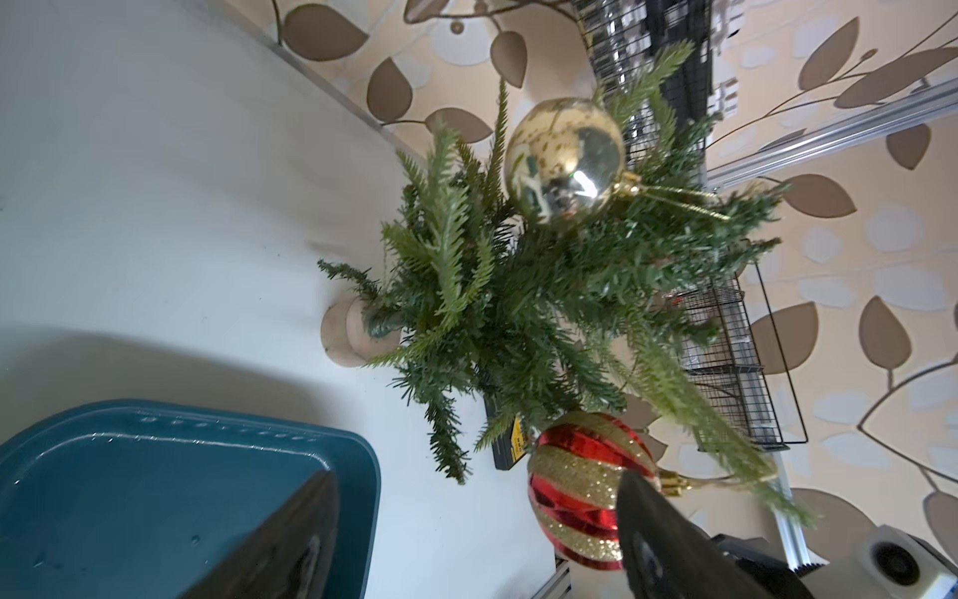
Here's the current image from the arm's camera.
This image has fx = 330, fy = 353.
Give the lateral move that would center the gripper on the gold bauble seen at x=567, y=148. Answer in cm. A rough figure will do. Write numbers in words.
right by four centimetres
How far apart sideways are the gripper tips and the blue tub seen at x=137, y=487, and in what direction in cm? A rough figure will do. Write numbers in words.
left by twenty-four centimetres
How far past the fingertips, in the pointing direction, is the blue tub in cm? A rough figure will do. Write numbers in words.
nine centimetres
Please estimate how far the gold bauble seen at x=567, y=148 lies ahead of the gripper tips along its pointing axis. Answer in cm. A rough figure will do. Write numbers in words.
ten centimetres
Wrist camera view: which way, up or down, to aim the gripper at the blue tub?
down
